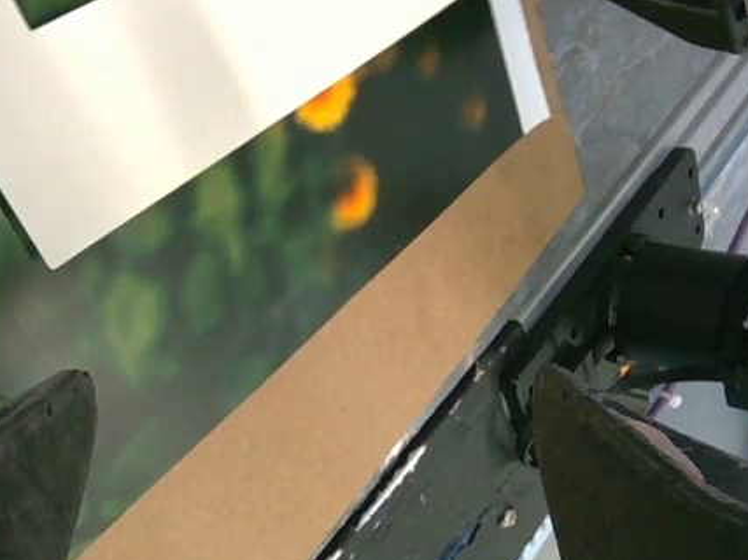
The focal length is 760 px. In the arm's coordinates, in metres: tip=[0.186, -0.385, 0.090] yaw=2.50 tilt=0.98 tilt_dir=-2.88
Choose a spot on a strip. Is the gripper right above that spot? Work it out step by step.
Strip: at (207, 46)
Spot straight below the gripper: (118, 325)
Offset right in the picture ≈ 0.030 m
Offset up in the picture ≈ 0.076 m
Picture right, in the arm's axes = (cos(yaw), sin(yaw)) = (cos(2.50), sin(2.50)) = (-0.801, 0.598)
Picture up, in the arm's axes = (-sin(yaw), cos(yaw)) = (-0.598, -0.801)
Move = offset right · picture right + offset up · picture up = 0.030 · (-0.801, 0.598) + 0.076 · (-0.598, -0.801) = (-0.069, -0.043) m
Goal = tip + move = (0.186, -0.385) + (-0.069, -0.043) = (0.117, -0.428) m
Length of the move = √((-0.069)² + (-0.043)²) = 0.081 m
Lined up (within 0.02 m)? 0.081 ≥ 0.02, so no
